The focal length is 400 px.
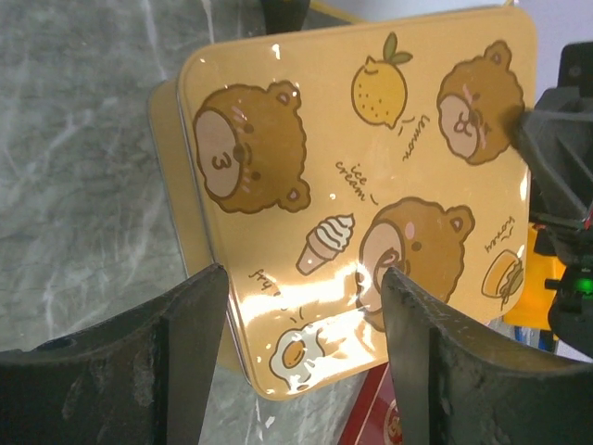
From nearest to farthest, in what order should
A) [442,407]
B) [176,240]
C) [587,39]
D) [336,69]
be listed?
[442,407] → [336,69] → [176,240] → [587,39]

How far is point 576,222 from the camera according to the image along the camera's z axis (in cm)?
23.4

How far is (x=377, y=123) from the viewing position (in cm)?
18.3

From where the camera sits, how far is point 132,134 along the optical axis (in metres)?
0.221

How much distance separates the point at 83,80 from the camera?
0.204 meters

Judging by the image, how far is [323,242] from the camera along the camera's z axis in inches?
7.21

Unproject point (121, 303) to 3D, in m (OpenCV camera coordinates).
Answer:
(-0.092, 0.043, 0.217)

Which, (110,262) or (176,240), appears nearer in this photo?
(110,262)

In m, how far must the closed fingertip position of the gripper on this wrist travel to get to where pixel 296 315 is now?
0.042

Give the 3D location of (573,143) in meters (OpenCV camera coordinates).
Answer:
(0.166, -0.048, 0.229)

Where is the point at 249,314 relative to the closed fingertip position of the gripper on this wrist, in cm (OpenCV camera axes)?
(-2.3, 2.2, 2.6)

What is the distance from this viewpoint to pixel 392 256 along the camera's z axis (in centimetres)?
20.1

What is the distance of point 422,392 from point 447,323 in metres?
0.017

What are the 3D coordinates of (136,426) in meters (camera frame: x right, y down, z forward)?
(-0.031, 0.039, 0.078)

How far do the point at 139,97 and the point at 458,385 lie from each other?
216 millimetres

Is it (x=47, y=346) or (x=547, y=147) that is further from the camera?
(x=547, y=147)

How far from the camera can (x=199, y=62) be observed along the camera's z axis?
13.9 cm

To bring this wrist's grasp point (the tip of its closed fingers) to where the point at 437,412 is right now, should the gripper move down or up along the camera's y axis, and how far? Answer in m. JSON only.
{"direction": "down", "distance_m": 0.019}

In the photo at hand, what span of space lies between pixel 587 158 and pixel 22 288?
0.319 meters

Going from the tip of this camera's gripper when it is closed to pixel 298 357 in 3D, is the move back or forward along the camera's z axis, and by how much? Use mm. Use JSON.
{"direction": "forward", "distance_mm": 39}

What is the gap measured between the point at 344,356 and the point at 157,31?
20.5cm

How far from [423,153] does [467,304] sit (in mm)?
97

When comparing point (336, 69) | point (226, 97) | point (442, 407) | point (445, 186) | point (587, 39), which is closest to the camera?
point (442, 407)

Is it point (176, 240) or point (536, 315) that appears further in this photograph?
point (536, 315)

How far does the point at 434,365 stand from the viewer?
8.0 centimetres

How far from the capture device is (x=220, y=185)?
5.85 inches

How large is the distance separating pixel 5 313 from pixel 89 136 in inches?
3.55
